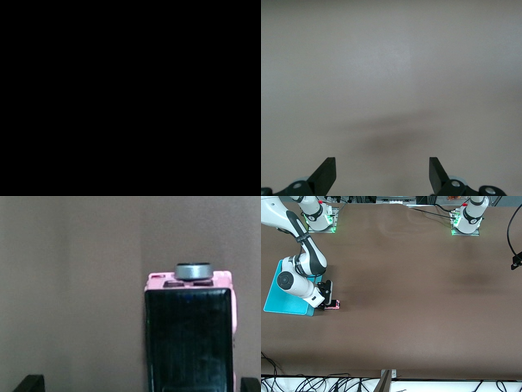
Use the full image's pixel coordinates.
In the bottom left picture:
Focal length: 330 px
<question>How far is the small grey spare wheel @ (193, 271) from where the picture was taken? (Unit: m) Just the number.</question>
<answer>0.17</answer>
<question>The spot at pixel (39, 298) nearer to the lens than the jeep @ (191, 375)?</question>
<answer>nope</answer>
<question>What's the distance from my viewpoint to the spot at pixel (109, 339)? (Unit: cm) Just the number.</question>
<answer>22</answer>
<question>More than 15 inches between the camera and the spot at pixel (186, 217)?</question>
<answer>nope</answer>
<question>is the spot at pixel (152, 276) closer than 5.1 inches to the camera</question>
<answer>nope</answer>
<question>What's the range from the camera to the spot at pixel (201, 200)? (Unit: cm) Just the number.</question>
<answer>20</answer>
